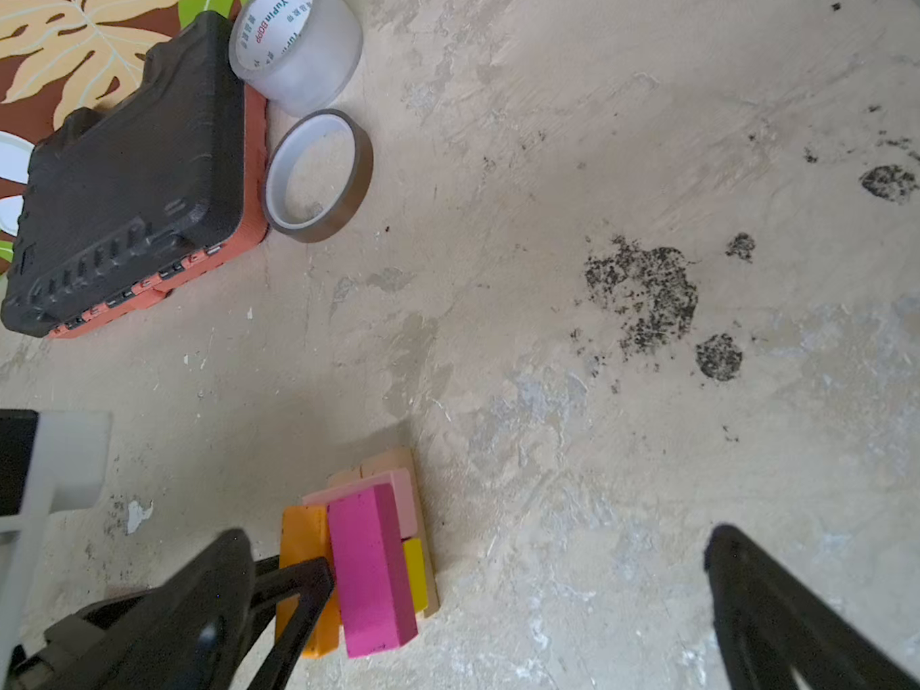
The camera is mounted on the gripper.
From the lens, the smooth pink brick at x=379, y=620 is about 19.3cm away.
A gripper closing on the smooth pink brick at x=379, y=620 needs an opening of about 3.1cm.
